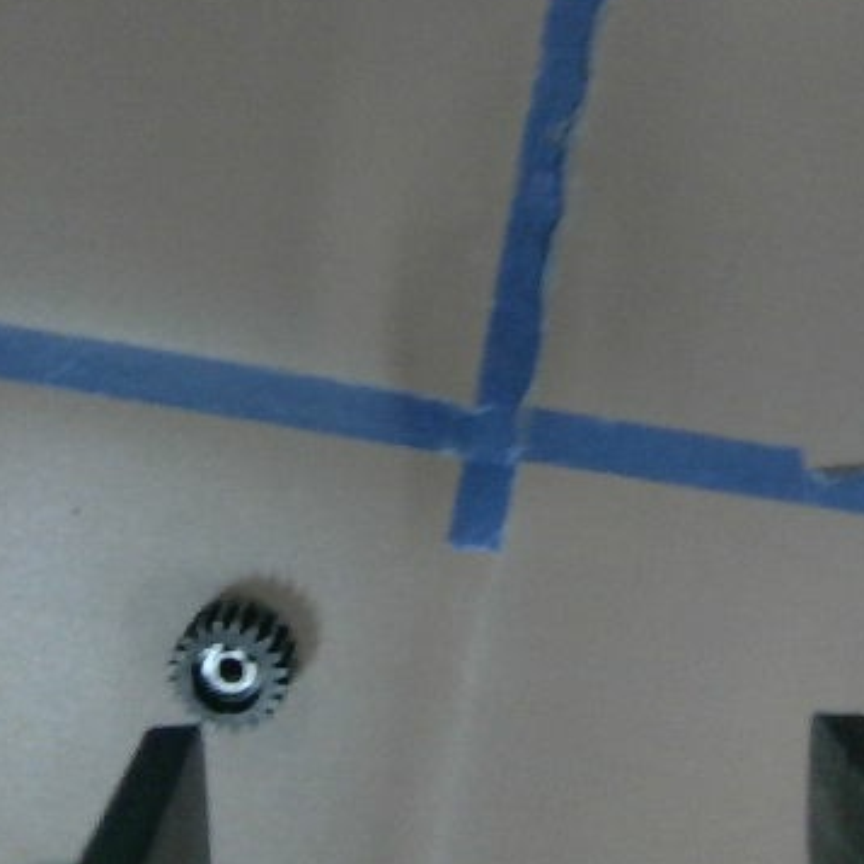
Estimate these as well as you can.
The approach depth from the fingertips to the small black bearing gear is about 43 mm.
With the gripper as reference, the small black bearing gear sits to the left.
